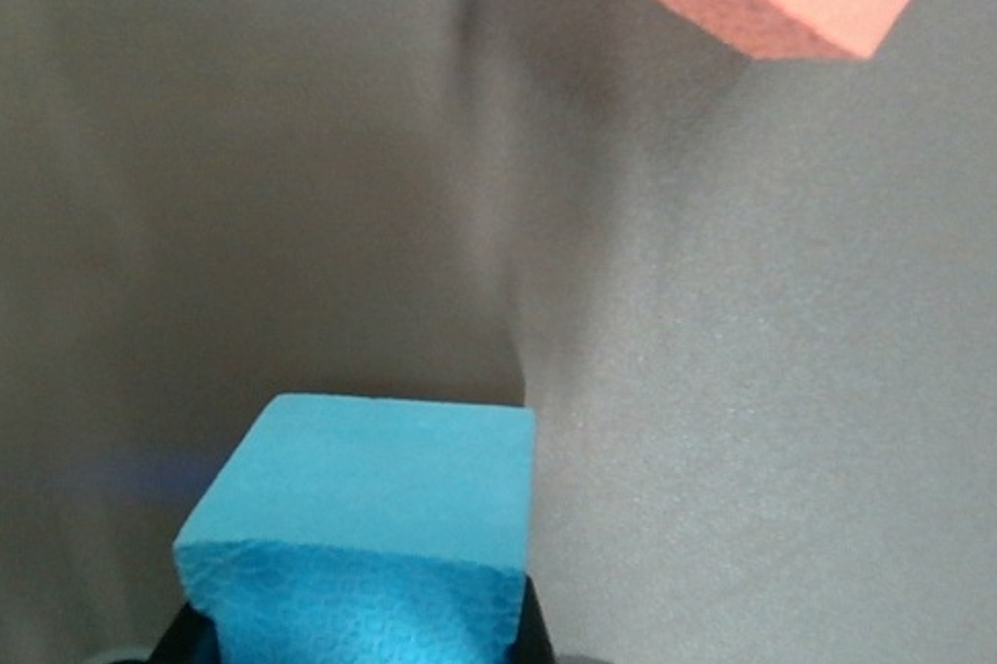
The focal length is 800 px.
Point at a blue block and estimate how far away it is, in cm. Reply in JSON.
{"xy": [350, 551], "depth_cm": 12.4}
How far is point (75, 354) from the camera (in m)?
0.195
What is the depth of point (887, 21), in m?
0.098
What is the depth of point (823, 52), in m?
0.108
